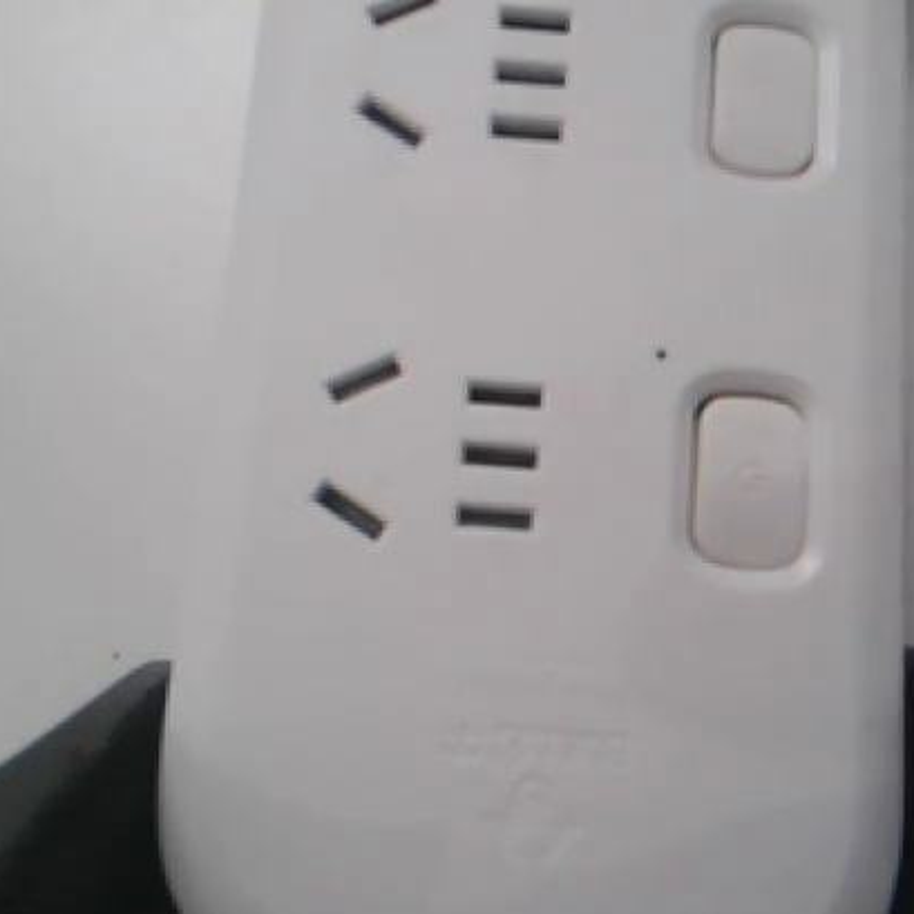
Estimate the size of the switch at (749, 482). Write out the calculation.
Actual size ~ 1.7 cm
Edge pixels: (747, 568), (753, 396)
Size in pixels = sqrt((753 - 747)**2 + (568 - 396)**2) = 172 px
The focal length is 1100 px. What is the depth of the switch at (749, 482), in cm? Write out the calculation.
Depth = focal length * actual size / size in pixels = 1100 * 1.7 / 172 = 10.9 cm
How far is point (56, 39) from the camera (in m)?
0.150
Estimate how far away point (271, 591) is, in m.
0.105
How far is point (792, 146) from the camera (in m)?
0.118
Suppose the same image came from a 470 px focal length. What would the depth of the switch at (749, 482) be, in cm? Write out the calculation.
Depth = focal length * actual size / size in pixels = 470 * 1.7 / 172 = 4.6 cm
